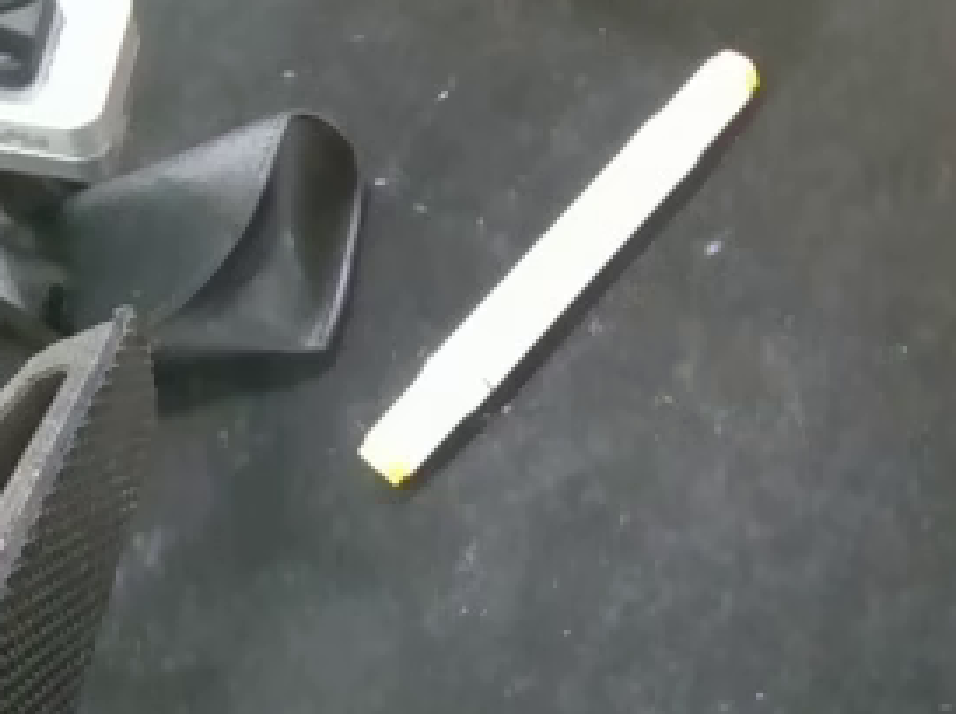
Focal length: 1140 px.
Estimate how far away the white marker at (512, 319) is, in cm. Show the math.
Physical span ≈ 15.2 cm
Edge pixels: (377, 466), (747, 64)
Span in pixels = sqrt((747 - 377)^2 + (466 - 64)^2) = 546 px
Depth = focal length * physical span / span in pixels = 1140 * 15.2 / 546 = 31.7 cm
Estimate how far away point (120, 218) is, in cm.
35.7
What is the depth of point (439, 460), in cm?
30.8
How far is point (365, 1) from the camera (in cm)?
42.0
